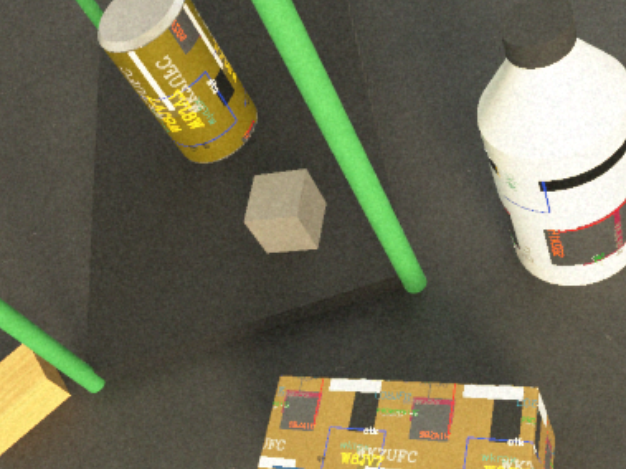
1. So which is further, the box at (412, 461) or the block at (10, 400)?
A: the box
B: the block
B
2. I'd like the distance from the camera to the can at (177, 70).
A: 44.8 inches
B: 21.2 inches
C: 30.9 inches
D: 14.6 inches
B
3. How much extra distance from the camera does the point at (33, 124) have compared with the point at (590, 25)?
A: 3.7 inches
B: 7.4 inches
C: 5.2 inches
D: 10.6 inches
B
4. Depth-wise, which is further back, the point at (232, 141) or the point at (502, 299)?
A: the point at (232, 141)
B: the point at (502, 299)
A
